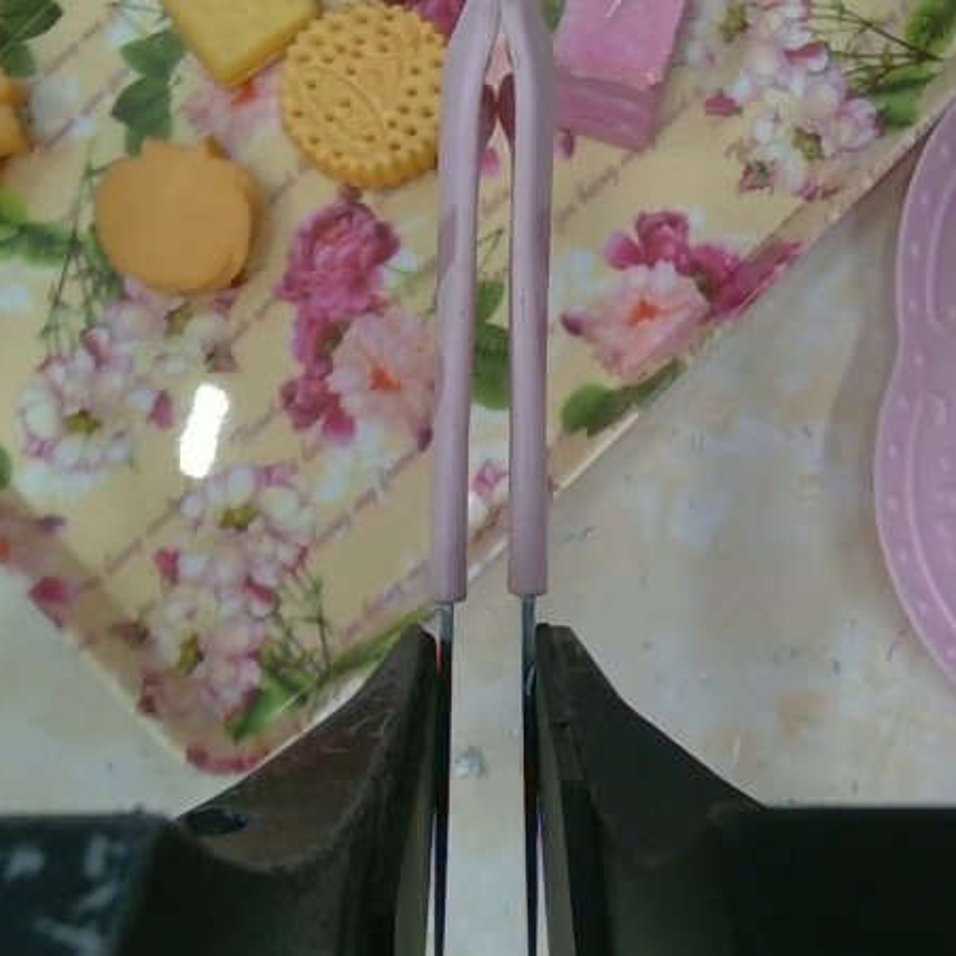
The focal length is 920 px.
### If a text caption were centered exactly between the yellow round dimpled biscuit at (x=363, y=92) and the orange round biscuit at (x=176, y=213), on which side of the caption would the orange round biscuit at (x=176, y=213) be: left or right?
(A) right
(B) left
B

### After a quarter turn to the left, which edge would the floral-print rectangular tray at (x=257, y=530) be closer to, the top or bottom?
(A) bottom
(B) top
A

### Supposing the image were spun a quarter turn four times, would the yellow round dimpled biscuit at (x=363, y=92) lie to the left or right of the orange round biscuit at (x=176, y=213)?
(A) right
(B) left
A

